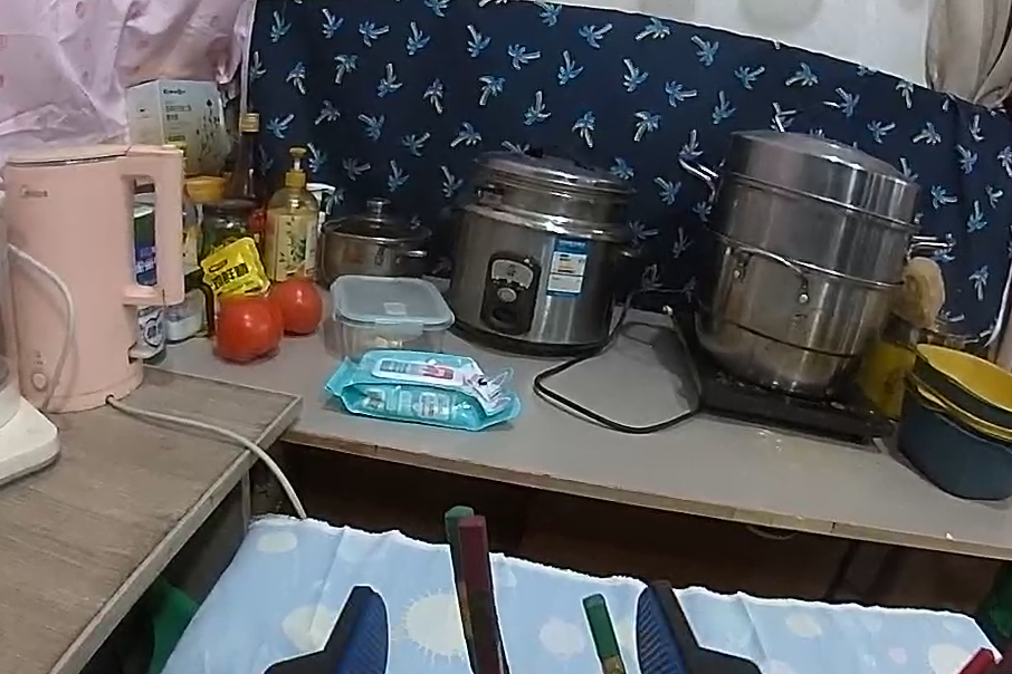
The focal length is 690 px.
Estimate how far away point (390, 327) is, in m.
0.807
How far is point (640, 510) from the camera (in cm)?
73.0
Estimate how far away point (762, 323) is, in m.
0.827
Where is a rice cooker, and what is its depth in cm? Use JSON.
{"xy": [541, 257], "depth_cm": 87.9}
